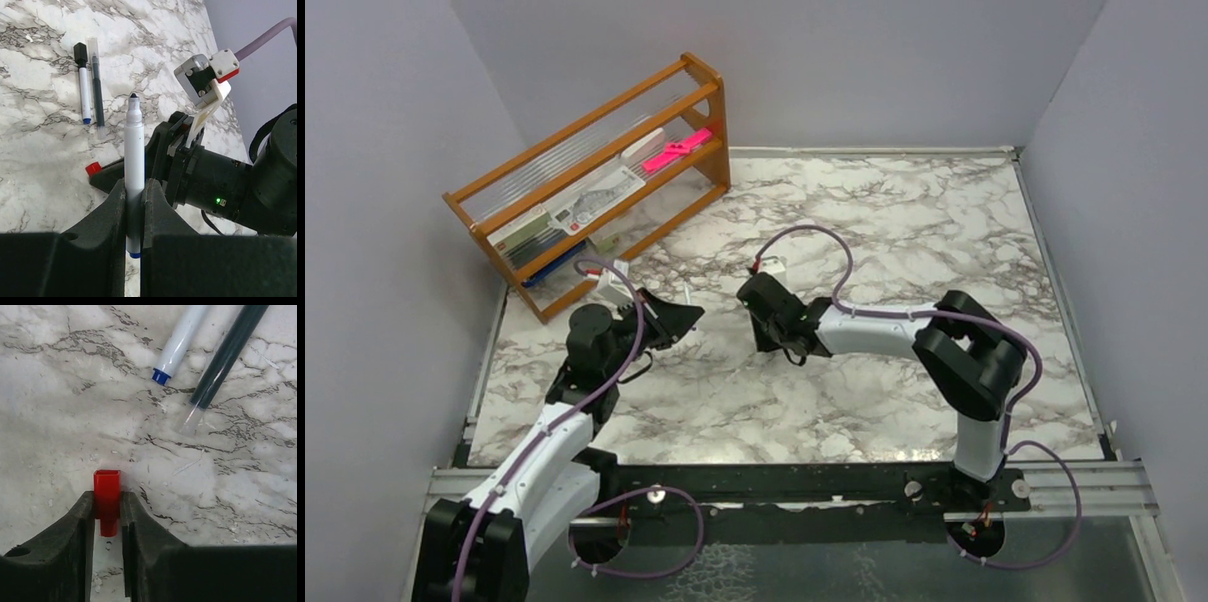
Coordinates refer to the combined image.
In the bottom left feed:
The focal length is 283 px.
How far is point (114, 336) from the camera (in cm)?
13.6
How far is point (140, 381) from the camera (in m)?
0.139
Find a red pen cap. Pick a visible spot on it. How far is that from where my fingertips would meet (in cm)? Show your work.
Where the fingertips would meet: pixel (109, 497), depth ≈ 14.9 cm
Red pen cap: pixel (107, 491), depth ≈ 14.1 cm
Ahead = object depth - fingertip depth = 14.1 - 14.9 = -0.8 cm
Right of the fingertips ≈ -0.1 cm
Down from the fingertips ≈ -0.4 cm
Total distance = sqrt(ahead^2 + right^2 + down^2) = sqrt((-0.8)^2 + (-0.1)^2 + (-0.4)^2) = 0.9 cm
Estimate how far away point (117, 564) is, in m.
0.161
